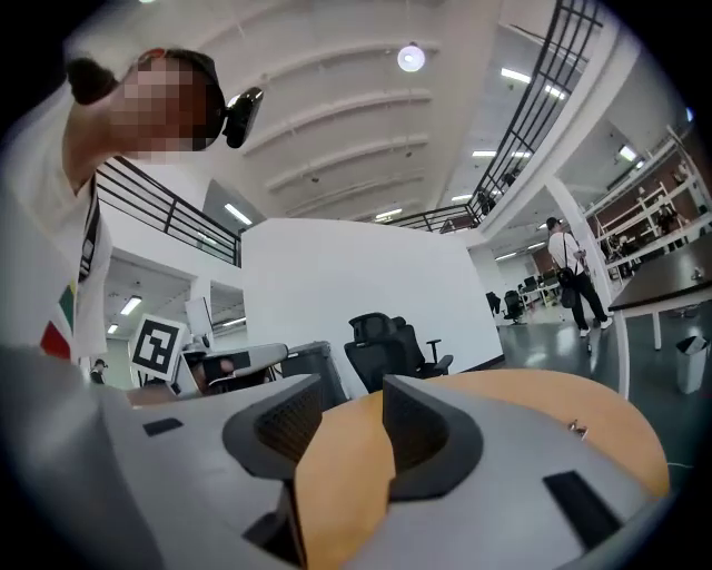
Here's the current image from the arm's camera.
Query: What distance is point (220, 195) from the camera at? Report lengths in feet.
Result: ~11.0 ft
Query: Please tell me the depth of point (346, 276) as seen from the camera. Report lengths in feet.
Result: ~8.2 ft
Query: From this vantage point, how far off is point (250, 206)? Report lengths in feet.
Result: ~13.4 ft
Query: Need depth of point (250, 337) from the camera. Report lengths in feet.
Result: ~8.3 ft
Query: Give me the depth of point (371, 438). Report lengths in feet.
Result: ~1.4 ft
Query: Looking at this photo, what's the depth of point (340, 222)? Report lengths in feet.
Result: ~9.0 ft
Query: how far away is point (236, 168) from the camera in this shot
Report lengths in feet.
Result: ~11.0 ft
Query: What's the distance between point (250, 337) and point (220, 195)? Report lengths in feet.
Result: ~12.3 ft
